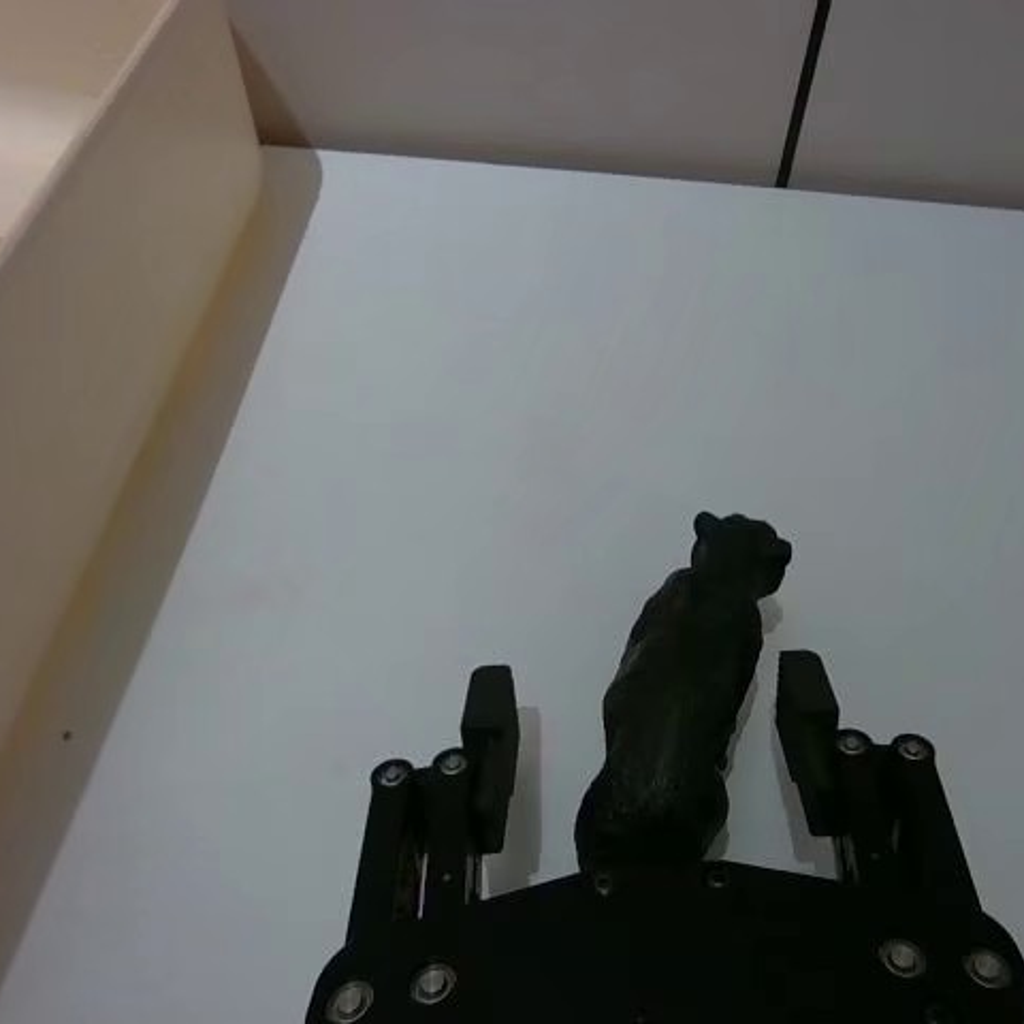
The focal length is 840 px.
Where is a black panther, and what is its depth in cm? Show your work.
Location: (683, 694)
Edges: (613, 679), (741, 711)
Size in the image = sqrt((741 - 613)^2 + (711 - 679)^2) = 132 px
True size ≈ 2.5 cm
Depth = focal length * true size / size in the image = 840 * 2.5 / 132 = 15.9 cm
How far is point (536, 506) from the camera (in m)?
0.228
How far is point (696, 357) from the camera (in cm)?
26.4
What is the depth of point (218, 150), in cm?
23.7
